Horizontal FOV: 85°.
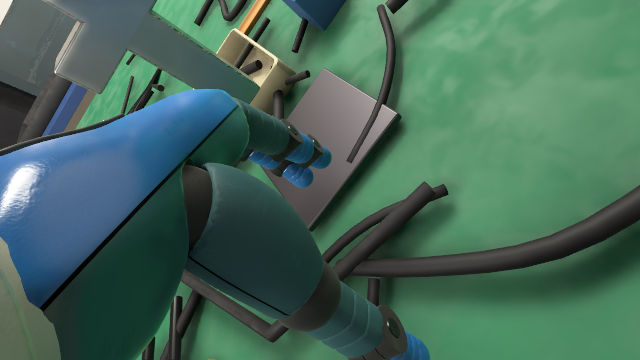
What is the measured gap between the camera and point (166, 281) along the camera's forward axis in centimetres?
7.0

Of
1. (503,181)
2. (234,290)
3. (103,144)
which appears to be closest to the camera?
(103,144)

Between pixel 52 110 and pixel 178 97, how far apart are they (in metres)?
2.15

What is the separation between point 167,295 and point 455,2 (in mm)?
309

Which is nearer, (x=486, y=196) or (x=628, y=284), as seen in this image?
(x=628, y=284)

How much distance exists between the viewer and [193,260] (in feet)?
0.27

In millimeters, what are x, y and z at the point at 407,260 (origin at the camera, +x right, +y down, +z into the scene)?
(55, 50, 221)

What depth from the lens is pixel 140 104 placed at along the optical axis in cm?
70.2

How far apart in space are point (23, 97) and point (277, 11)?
2.57 metres

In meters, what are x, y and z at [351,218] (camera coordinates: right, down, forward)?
(0.025, 0.031, 0.282)

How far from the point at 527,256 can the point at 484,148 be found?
0.08m

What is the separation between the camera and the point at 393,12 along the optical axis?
0.31 meters

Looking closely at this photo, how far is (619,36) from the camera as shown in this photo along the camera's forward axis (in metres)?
0.20

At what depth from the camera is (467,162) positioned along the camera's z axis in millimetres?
234

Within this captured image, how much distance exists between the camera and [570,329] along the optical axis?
17.1 cm

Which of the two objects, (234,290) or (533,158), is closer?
(234,290)

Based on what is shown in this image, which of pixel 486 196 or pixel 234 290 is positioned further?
pixel 486 196

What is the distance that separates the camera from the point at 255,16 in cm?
51.7

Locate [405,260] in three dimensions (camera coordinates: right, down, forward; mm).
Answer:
(54, 51, 222)

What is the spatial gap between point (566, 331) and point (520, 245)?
1.75 inches

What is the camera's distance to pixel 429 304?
0.22 meters

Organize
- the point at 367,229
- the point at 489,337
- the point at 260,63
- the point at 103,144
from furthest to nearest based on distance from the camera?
1. the point at 260,63
2. the point at 367,229
3. the point at 489,337
4. the point at 103,144
